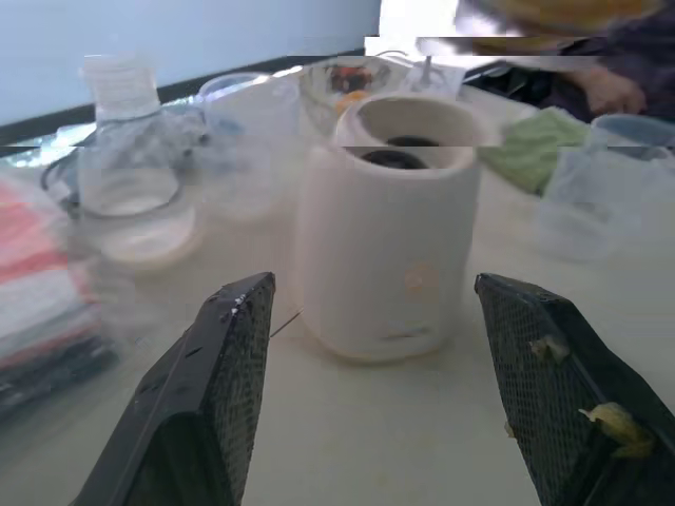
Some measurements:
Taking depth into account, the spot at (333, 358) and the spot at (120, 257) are 8.3 in apart.
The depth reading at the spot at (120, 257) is 14.5 in.
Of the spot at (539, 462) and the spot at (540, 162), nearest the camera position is the spot at (539, 462).
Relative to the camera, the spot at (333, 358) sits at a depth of 12.5 in.
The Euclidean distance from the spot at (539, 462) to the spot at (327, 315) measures 8.9 in.
